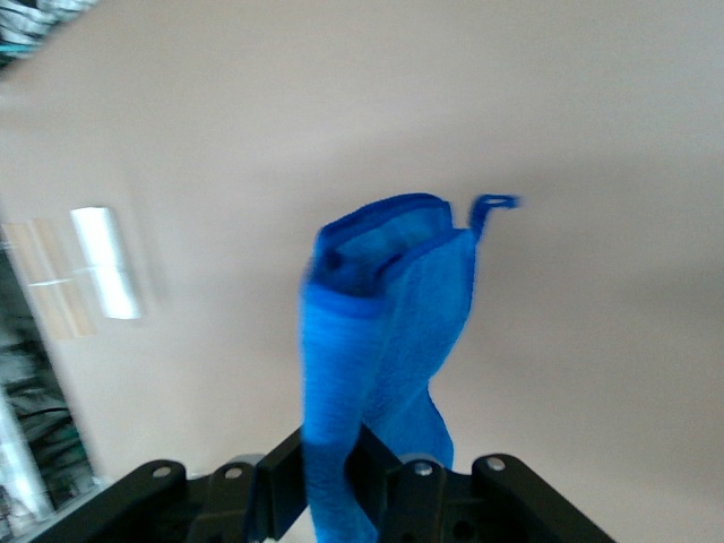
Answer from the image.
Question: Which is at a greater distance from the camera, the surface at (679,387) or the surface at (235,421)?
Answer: the surface at (235,421)

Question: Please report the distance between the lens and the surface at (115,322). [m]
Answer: 1.018 metres

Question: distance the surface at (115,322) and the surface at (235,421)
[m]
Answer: 0.415 metres

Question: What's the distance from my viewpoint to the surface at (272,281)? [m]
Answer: 0.649 metres

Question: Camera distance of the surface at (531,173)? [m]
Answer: 0.398 metres

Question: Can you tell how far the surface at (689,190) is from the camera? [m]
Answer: 0.335 metres

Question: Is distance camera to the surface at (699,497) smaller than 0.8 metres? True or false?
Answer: true

